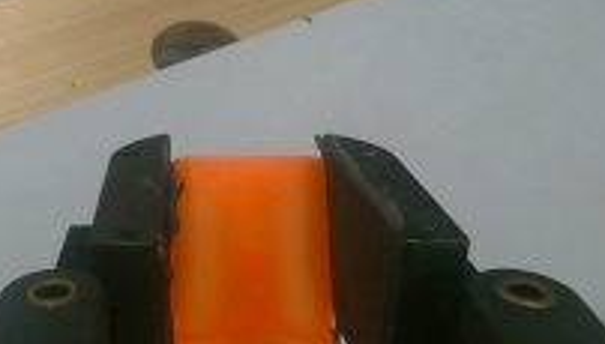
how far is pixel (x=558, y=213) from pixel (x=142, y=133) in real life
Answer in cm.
18.2 centimetres

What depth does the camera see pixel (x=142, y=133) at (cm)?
27.1 centimetres

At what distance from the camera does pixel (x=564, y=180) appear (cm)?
31.4 centimetres

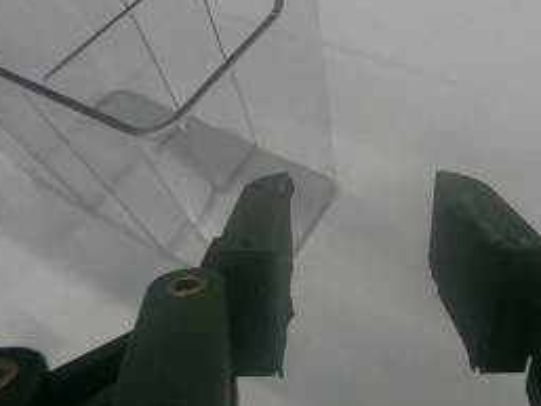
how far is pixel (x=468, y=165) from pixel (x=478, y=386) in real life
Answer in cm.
8.4 centimetres

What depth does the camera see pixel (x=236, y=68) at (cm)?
9.7 centimetres

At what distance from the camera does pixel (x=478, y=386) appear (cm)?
12.9 centimetres

